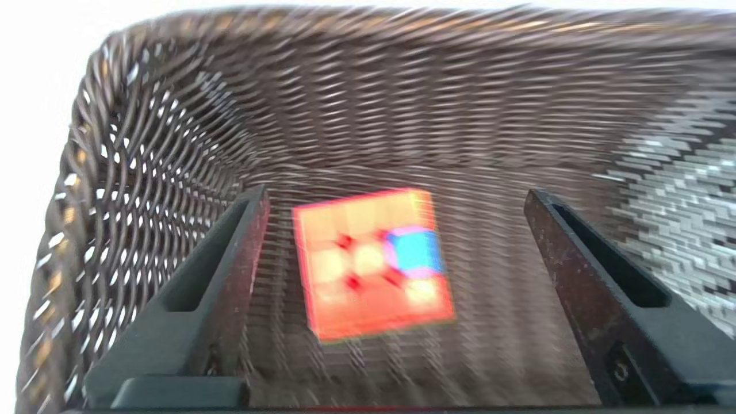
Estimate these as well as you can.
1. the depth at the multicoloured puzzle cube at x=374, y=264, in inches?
about 6.4 in
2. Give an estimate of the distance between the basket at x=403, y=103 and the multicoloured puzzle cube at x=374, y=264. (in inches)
about 3.3 in
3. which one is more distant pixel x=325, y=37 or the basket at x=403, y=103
the basket at x=403, y=103
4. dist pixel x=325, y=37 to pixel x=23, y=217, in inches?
about 9.9 in
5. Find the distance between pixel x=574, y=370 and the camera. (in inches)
about 8.1 in
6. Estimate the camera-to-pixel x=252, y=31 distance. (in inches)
about 6.2 in
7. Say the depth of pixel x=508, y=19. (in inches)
about 6.1 in
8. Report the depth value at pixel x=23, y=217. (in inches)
about 10.0 in
